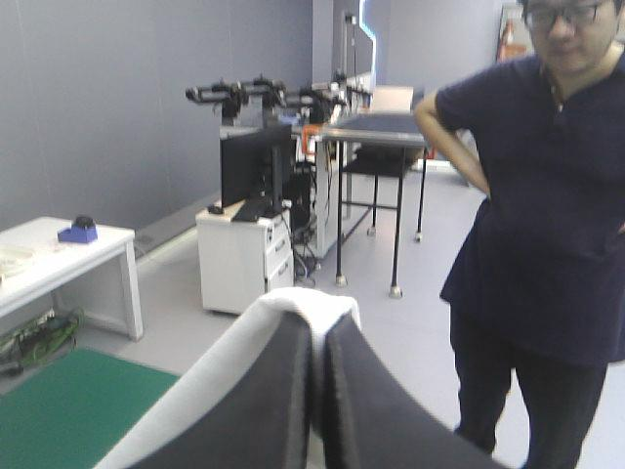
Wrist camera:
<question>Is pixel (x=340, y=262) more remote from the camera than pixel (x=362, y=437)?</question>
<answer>Yes.</answer>
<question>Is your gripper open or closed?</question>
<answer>Closed</answer>
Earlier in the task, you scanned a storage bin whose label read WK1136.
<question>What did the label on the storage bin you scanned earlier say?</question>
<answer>The storage bin's label said WK1136.</answer>
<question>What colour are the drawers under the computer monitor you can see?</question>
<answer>White</answer>
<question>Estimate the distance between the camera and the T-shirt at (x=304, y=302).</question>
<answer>Roughly 0.12 m.</answer>
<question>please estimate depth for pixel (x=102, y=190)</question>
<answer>Roughly 3.09 m.</answer>
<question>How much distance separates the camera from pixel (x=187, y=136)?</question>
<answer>Roughly 3.77 m.</answer>
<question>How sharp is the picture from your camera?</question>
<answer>The picture is somewhat soft and blurry.</answer>
